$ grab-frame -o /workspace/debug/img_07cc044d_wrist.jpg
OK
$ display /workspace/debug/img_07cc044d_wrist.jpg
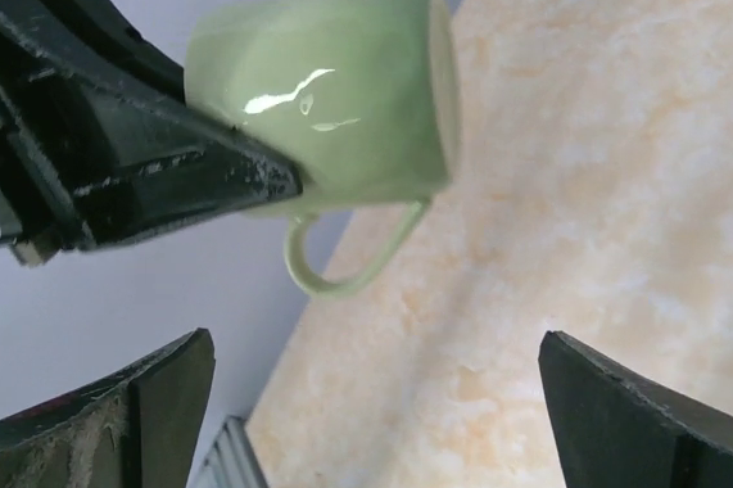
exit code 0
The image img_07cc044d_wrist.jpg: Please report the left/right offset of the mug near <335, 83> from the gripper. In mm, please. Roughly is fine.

left by 13mm

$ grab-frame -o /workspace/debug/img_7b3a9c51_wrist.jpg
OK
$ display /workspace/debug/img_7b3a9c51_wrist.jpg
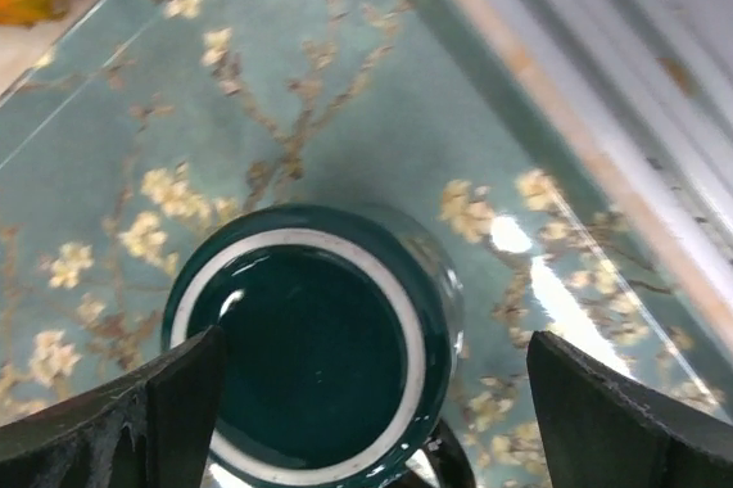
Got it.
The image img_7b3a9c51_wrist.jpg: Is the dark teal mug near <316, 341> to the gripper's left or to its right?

left

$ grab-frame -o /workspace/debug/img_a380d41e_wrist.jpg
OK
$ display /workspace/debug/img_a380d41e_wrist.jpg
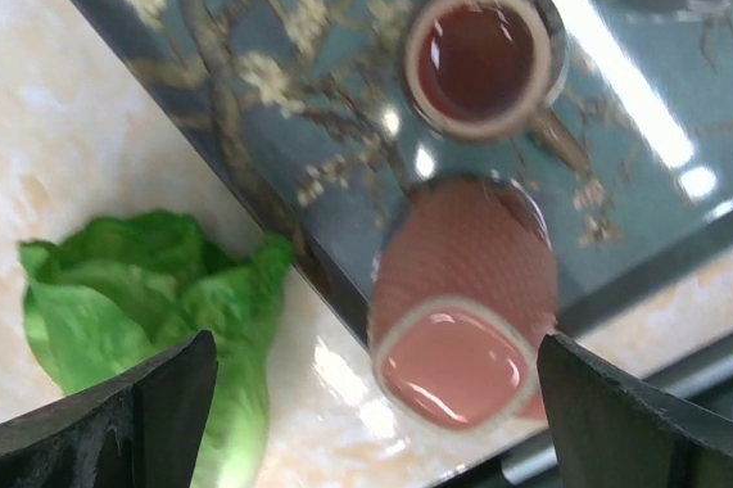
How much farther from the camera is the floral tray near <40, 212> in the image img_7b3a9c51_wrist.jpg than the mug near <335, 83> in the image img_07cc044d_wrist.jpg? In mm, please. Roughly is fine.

79mm

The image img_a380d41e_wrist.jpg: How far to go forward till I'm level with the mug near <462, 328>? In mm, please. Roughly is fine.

approximately 16mm

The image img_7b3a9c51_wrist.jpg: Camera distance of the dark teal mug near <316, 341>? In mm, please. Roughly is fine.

approximately 149mm

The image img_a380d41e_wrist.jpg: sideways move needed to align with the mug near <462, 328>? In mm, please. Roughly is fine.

right by 26mm

